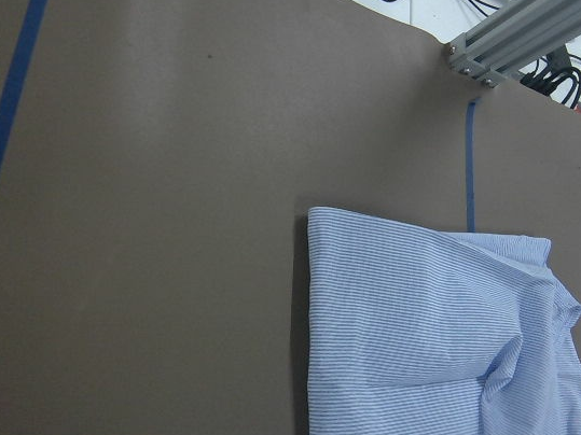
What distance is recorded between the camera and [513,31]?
45.7 cm

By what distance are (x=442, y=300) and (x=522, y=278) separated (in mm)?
114

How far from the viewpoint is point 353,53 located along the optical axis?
465 millimetres

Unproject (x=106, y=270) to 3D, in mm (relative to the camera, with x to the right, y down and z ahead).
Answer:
(-116, 34, 320)

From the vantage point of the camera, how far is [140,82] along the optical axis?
361 mm

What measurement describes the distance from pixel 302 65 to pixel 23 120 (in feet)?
0.732

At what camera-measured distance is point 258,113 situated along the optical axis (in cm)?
40.1

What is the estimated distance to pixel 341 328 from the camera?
382 millimetres

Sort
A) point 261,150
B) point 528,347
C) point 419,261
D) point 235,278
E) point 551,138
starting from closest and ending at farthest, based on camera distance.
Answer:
point 235,278
point 261,150
point 419,261
point 528,347
point 551,138

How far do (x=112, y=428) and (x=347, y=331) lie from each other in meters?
0.176

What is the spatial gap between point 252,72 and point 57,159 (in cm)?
16.6

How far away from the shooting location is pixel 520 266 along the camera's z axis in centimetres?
49.5

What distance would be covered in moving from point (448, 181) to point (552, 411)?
9.14 inches

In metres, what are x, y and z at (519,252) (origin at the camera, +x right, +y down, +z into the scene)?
(0.233, 0.036, 0.505)

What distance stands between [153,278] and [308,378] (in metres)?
0.130

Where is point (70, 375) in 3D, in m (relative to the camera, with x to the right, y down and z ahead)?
(-0.129, 0.093, 0.297)

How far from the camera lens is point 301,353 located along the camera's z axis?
370 millimetres

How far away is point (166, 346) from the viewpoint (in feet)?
1.070

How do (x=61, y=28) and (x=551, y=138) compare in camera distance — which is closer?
(x=61, y=28)

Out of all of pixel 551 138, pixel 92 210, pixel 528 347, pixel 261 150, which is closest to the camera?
pixel 92 210

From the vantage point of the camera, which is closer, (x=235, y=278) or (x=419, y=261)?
(x=235, y=278)

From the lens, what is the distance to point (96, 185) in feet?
1.082
